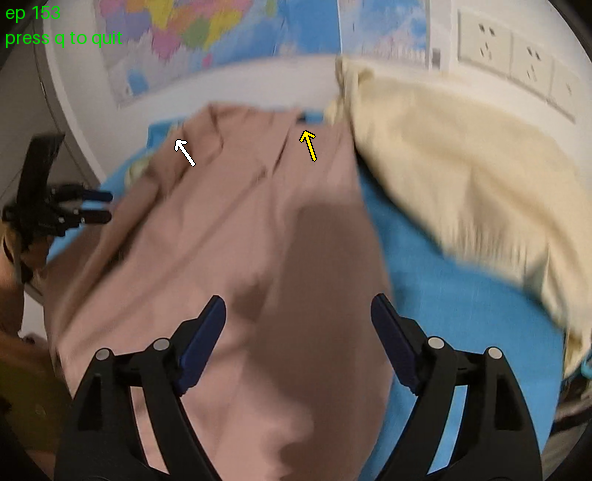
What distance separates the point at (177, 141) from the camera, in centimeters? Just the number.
32.1
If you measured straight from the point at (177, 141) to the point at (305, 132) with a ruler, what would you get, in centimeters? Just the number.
21.8
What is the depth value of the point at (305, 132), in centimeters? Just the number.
30.3
